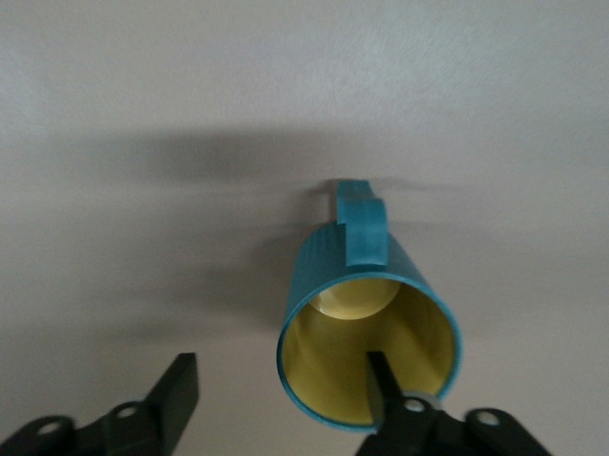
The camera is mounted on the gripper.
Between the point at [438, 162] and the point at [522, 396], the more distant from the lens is the point at [522, 396].
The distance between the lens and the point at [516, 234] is 23.0 cm.
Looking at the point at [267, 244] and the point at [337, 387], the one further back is the point at [267, 244].
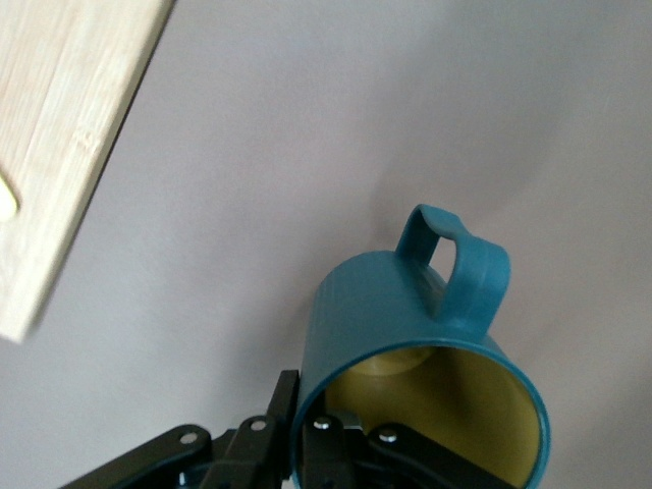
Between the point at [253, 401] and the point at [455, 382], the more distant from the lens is the point at [253, 401].
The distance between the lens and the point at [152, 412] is 34.3 cm.
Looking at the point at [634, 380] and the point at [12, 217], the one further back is the point at [634, 380].
